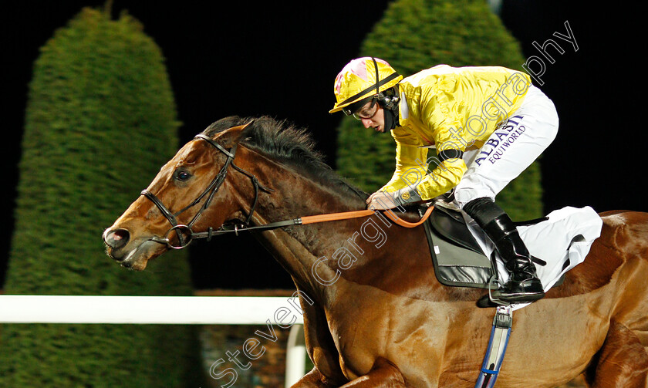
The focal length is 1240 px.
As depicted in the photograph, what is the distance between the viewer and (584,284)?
18.6 ft

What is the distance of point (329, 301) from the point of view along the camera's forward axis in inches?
209

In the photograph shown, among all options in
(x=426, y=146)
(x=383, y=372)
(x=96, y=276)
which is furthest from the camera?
(x=96, y=276)

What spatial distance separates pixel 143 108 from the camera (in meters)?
7.71

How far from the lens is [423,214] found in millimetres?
5621

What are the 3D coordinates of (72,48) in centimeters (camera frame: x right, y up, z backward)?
(-154, 89, -761)

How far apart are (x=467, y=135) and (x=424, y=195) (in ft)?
1.60

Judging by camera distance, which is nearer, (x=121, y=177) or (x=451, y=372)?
(x=451, y=372)

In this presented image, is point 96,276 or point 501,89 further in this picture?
point 96,276

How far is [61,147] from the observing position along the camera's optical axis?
7.36 meters

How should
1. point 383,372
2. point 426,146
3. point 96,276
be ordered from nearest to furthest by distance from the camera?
1. point 383,372
2. point 426,146
3. point 96,276

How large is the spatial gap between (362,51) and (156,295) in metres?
1.97

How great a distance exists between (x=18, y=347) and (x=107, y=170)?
3.79 ft

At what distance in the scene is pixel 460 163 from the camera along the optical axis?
5.22 meters

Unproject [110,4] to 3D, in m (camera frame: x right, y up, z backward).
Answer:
(-1.42, 1.26, -8.27)

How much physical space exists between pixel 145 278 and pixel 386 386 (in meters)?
3.02

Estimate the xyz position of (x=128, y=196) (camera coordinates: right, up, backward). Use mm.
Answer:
(-1176, -14, -7484)

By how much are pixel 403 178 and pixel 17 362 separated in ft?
8.59

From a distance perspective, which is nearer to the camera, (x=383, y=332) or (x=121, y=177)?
(x=383, y=332)

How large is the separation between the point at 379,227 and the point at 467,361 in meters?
0.71

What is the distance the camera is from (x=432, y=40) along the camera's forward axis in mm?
7582

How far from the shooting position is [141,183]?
757 centimetres

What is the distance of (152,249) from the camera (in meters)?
5.00
